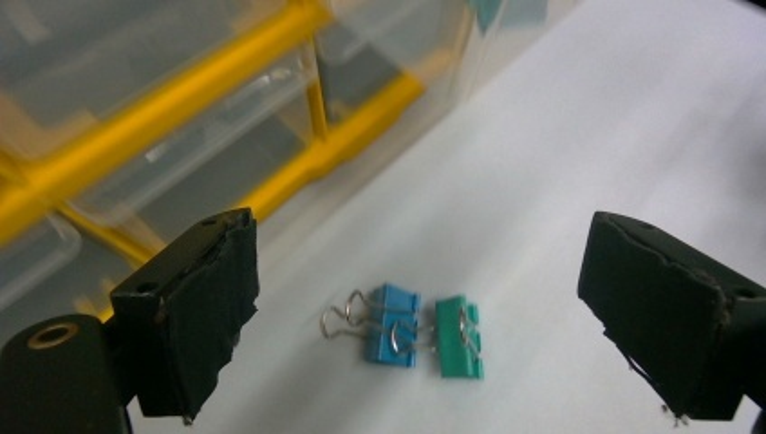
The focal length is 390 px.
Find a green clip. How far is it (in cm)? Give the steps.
Pixel: (457, 339)
Edges: (455, 297), (462, 377)
Span in pixels = sqrt((462 - 455)**2 + (377 - 297)**2) = 80 px
True span ~ 4.2 cm
Depth = focal length * true span / span in pixels = 390 * 4.2 / 80 = 20.5 cm
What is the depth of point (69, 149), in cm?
13.1
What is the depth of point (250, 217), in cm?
9.4
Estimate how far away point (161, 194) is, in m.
0.178
